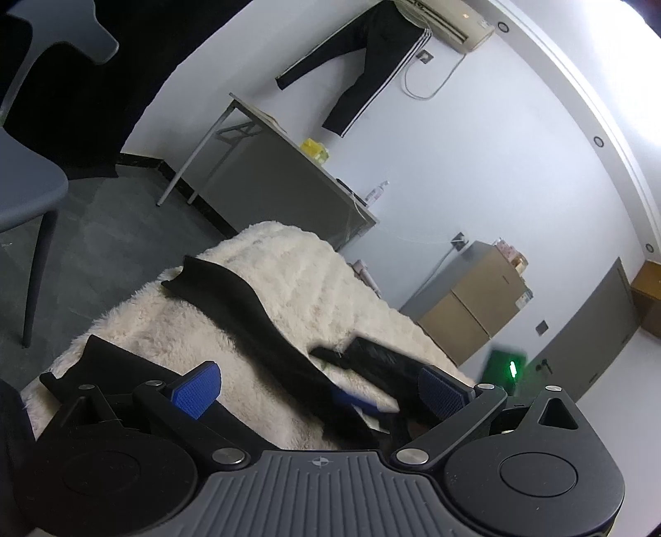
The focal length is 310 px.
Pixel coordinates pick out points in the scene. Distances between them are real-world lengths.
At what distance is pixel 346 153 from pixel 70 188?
1.502 metres

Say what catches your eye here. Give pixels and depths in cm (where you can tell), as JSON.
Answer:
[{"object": "black garment", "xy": [247, 305], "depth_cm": 35.8}, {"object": "grey table", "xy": [283, 135], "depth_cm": 132.7}, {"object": "brown cabinet", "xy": [474, 305], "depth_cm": 144.4}, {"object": "grey chair", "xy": [24, 198]}, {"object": "grey door", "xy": [598, 330]}, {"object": "cream fluffy blanket", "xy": [298, 264]}]

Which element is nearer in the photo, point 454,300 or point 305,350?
point 305,350

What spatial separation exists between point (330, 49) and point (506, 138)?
4.003 feet

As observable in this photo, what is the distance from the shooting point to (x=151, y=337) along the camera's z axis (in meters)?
0.266

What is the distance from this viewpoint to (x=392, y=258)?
6.024 ft

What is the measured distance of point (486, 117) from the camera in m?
1.508

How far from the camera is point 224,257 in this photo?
0.491 m

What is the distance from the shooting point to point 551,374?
1.844m

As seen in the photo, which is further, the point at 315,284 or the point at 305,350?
the point at 315,284

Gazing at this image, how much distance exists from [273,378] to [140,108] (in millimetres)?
1586

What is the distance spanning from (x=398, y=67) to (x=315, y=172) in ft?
2.987

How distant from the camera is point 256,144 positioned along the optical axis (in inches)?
67.93

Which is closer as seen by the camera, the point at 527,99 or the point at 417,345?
the point at 417,345

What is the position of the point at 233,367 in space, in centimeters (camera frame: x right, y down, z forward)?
(-8.8, 7.3, 30.7)

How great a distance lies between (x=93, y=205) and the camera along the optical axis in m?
1.081

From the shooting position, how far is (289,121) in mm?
1667

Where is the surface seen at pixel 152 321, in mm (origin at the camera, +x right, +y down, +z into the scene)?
(-174, 26, 292)
